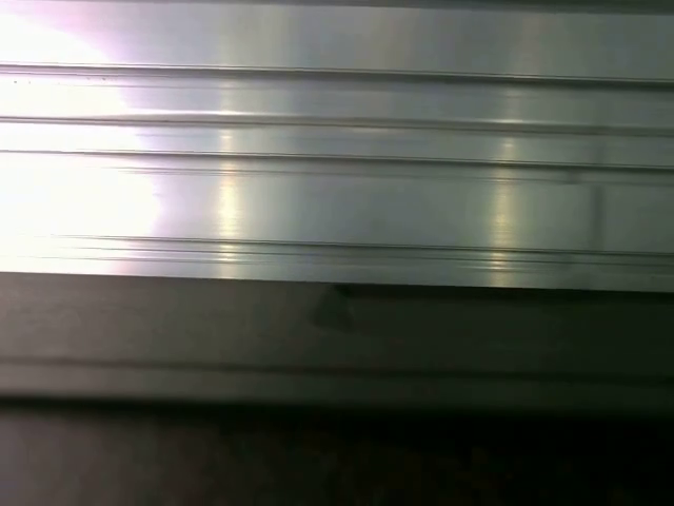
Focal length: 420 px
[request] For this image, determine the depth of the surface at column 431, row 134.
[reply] 20.0 centimeters
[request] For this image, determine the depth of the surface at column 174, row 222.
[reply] 21.3 centimeters
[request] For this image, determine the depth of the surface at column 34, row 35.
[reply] 20.0 centimeters
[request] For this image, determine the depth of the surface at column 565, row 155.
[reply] 20.6 centimeters
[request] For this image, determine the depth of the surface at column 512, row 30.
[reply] 19.2 centimeters
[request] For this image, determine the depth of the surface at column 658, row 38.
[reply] 19.1 centimeters
